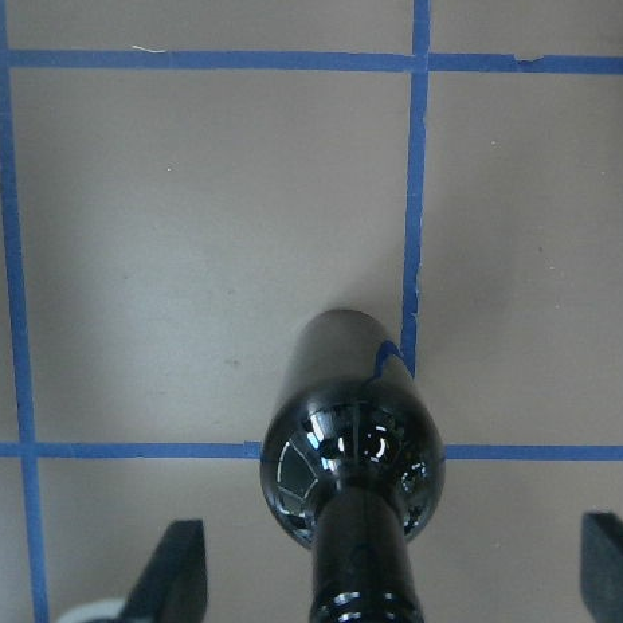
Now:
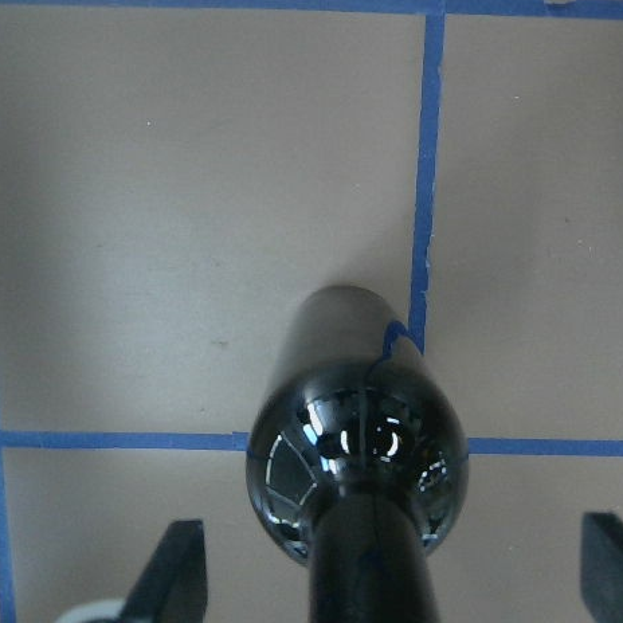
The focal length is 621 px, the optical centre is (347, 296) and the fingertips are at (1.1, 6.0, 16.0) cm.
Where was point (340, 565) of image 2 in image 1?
[337, 547]
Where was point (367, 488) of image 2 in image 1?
[359, 483]
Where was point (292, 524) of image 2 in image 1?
[298, 514]
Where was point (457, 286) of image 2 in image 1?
[443, 309]
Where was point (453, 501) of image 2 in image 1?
[431, 495]
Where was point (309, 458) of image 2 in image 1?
[312, 459]
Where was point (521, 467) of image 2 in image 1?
[504, 471]
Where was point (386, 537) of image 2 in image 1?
[373, 524]
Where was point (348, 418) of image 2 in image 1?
[343, 426]
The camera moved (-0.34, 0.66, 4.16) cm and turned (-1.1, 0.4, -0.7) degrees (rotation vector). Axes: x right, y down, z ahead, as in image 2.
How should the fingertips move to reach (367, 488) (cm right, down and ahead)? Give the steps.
In image 1: (359, 483)
Lens distortion: small
With the camera's turn undone = (359, 483) rotated by (1.1, -0.4, 0.7) degrees = (352, 470)
Shift in y = 470 - 488 = -18 px
Pixels from centre = 470 - 296 = 174 px
Depth = (focal length * move down - pixels from centre * move ahead) / shift = (621 * 0.66 - 174 * 4.16) / (-18) = (409.86 - 723.84) / (-18) = -313.98 / (-18) = 17.4 cm
Right of the camera = (x - centre x) * depth / focal length = (367 - 347) * 17.4 / 621 = 0.6 cm
Down from the camera = (y - centre y) * depth / focal length = (488 - 296) * 17.4 / 621 = 5.4 cm
From the fingertips = (right, down, depth) - fingertips = (0.6, 5.4, 17.4) - (1.1, 6.0, 16.0) = (-0.5, -0.6, 1.4) cm
Between the fingers? maybe
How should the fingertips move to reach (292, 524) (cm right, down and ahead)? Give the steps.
In image 1: (298, 514)
Lens distortion: small
With the camera's turn undone = (298, 514) rotated by (1.1, -0.4, 0.7) degrees = (291, 500)
Shift in y = 500 - 524 = -24 px
Pixels from centre = 500 - 296 = 204 px
Depth = (focal length * move down - pixels from centre * move ahead) / shift = (621 * 0.66 - 204 * 4.16) / (-24) = (409.86 - 848.64) / (-24) = -438.78 / (-24) = 18.3 cm
Right of the camera = (x - centre x) * depth / focal length = (292 - 347) * 18.3 / 621 = -1.6 cm
Down from the camera = (y - centre y) * depth / focal length = (524 - 296) * 18.3 / 621 = 6.7 cm
From the fingertips = (right, down, depth) - fingertips = (-1.6, 6.7, 18.3) - (1.1, 6.0, 16.0) = (-2.7, 0.7, 2.3) cm
Between the fingers? no
